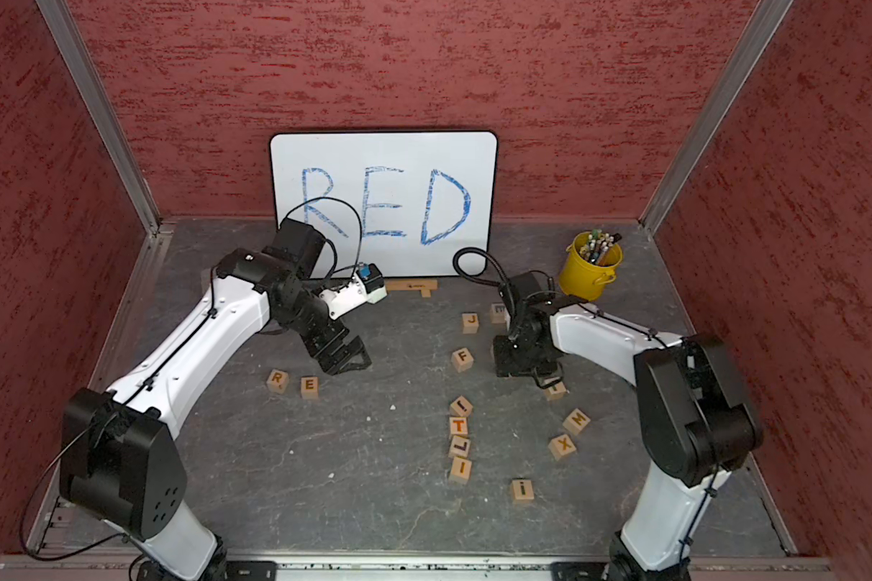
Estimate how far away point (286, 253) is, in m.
0.666
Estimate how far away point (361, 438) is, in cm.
90.1
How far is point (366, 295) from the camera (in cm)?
73.6
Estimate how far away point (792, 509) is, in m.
0.849
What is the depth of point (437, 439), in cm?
90.3
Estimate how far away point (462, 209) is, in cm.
100.2
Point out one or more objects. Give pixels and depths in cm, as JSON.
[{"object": "wooden block letter R", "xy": [277, 381], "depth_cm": 94.1}, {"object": "wooden block small i", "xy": [522, 490], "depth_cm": 82.3}, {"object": "yellow pencil cup", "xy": [592, 259], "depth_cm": 99.6}, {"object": "wooden block letter F", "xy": [463, 360], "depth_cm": 96.7}, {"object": "wooden block letter M", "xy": [577, 420], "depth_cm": 89.8}, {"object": "wooden block lower I", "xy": [462, 467], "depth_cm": 84.4}]
